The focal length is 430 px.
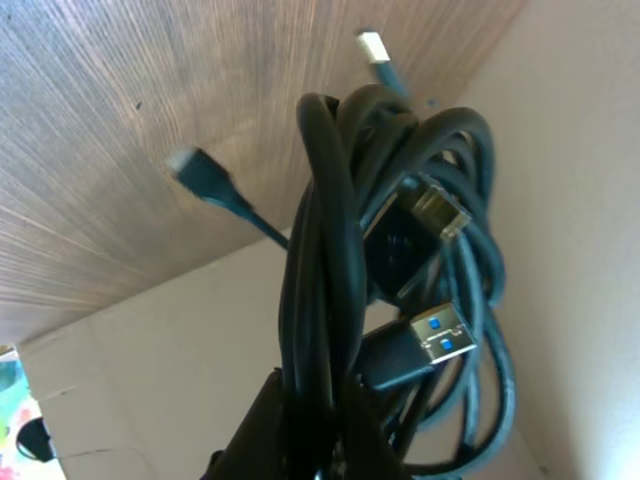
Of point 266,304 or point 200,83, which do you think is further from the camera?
point 266,304

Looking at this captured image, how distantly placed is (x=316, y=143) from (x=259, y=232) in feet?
2.340

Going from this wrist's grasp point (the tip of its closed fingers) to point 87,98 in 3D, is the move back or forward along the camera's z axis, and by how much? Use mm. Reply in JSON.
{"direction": "forward", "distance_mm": 175}

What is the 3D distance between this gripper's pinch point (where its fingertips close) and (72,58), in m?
0.237

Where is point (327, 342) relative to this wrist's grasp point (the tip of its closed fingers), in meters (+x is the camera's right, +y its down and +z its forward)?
(0.004, -0.013, -0.007)

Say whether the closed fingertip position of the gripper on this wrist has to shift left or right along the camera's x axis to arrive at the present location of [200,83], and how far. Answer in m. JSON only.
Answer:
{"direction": "left", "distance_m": 0.084}

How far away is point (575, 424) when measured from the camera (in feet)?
2.219

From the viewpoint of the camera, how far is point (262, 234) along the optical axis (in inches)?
32.46

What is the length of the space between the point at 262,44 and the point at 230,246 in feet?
1.743

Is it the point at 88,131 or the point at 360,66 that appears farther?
the point at 360,66

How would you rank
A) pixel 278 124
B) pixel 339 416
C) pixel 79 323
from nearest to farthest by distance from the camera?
pixel 339 416, pixel 278 124, pixel 79 323

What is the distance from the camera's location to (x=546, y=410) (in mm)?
740

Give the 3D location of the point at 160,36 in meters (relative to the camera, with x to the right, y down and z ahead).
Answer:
(-0.094, -0.119, 0.251)

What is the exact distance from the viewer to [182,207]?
513 millimetres

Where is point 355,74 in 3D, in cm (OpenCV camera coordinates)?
(3.2, -15.3, 39.9)

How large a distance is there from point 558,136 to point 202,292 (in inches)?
25.45

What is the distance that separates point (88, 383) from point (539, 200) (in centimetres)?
80.1

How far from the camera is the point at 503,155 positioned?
557 mm

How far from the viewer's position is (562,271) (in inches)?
21.59

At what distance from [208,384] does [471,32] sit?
704 millimetres

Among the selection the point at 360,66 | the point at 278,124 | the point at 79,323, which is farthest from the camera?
the point at 79,323

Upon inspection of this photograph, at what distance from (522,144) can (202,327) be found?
0.625m

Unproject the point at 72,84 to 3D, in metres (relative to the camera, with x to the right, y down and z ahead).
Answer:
(-0.148, -0.093, 0.254)

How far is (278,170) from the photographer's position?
0.535 m

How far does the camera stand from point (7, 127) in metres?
0.261

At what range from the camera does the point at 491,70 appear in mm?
509

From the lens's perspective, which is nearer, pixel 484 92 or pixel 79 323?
pixel 484 92
